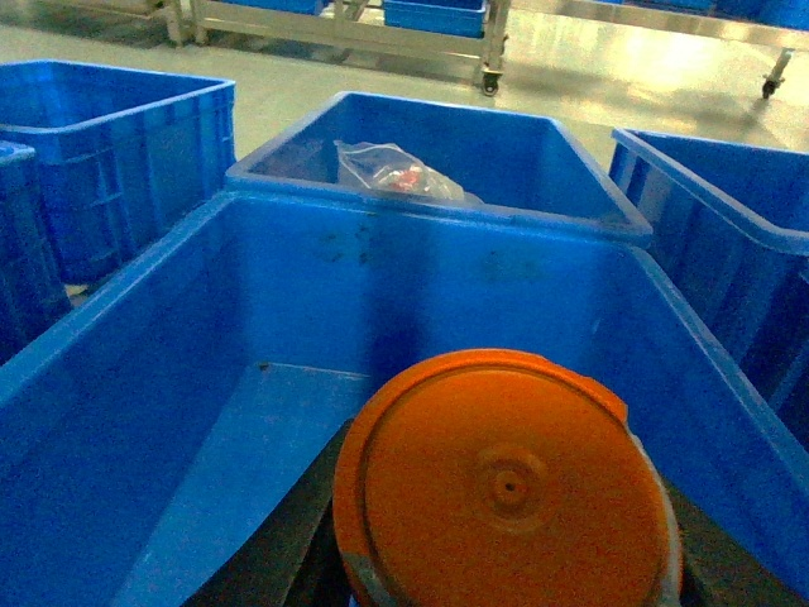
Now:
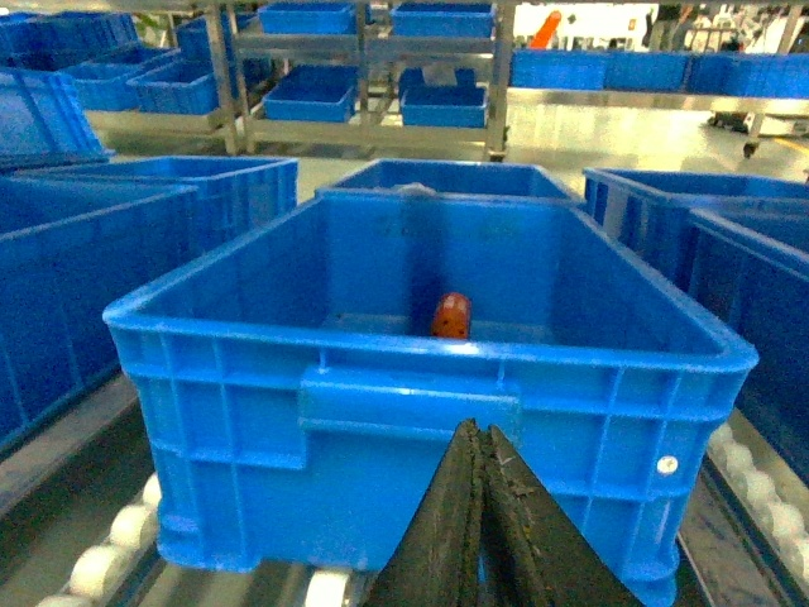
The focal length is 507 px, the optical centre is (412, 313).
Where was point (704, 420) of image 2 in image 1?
out of view
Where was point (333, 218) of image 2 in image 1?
[251, 231]
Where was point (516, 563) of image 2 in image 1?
on the gripper
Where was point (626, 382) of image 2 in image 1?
out of view
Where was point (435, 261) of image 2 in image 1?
[411, 303]
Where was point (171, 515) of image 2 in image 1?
out of view
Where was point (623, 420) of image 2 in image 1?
out of view
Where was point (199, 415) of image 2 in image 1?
out of view
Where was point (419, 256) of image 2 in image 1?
[386, 294]
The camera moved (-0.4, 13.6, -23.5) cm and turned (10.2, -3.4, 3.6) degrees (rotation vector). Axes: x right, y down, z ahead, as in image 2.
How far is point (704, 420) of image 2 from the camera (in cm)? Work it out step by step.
Match in image 1: out of view, so can't triangulate
Depth by eye ≈ 23.9 cm
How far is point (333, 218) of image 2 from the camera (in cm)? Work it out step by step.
Match in image 1: (251, 231)
Lens distortion: small
Corrected for the turn = (251, 231) rotated by (-10.2, 3.4, -3.6) degrees = (283, 332)
Parallax in y = 332 − 218 = 114 px
Pixels from centre = 332 − 313 = 19 px
Depth = (focal length × move down − pixels from centre × move ahead) ÷ parallax = (507 × 13.6 − 19 × (-23.5)) ÷ 114 = (6895.2 − (-446.5)) ÷ 114 = 7341.7 ÷ 114 = 64.4 cm
